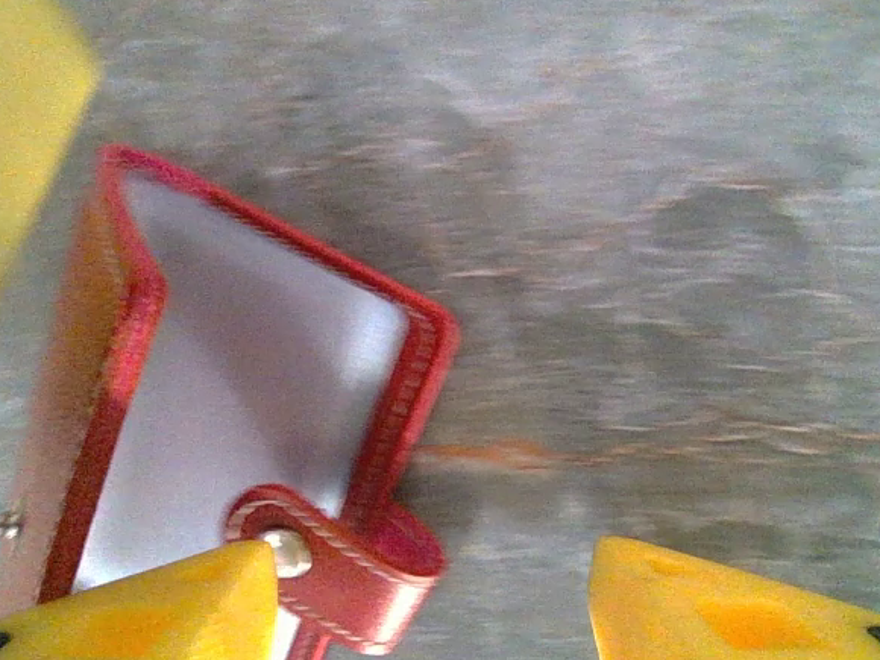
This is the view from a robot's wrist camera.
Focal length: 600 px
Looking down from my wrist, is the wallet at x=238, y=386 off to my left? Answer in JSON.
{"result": true}

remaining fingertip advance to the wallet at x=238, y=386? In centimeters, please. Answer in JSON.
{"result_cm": 2.6}

